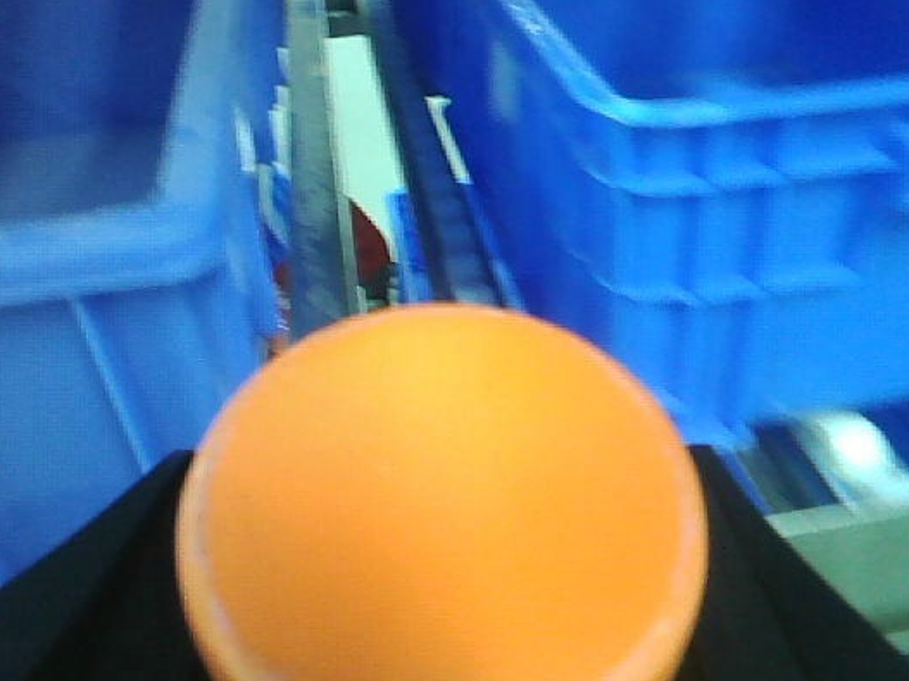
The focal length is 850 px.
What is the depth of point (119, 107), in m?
0.660
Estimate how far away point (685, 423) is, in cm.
36.2
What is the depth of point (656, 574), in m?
0.076
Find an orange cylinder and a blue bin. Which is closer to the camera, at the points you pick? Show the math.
Orange cylinder: pixel (440, 514), depth ≈ 8.0 cm
Blue bin: pixel (85, 293), depth ≈ 23.8 cm
Depths: 8.0 < 23.8
Answer: orange cylinder
